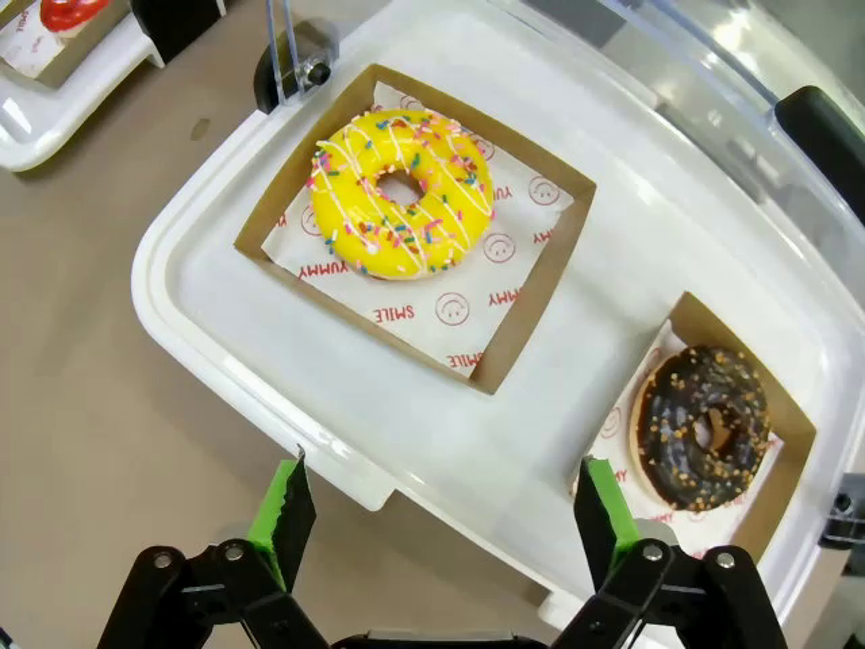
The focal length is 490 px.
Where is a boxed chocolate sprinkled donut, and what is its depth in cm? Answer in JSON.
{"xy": [704, 438], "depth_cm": 24.3}
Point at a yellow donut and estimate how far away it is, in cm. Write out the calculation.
Position in the image: (392, 239)
Endpoints: (317, 217), (487, 167)
Apparent size = √((487 - 317)² + (217 - 167)²) = 177 px
Actual size ≈ 8.7 cm
Distance from the camera = focal length · actual size / apparent size = 490 · 8.7 / 177 = 24.1 cm
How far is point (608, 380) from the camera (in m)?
0.259
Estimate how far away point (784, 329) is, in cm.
28.5
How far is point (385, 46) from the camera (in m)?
0.267
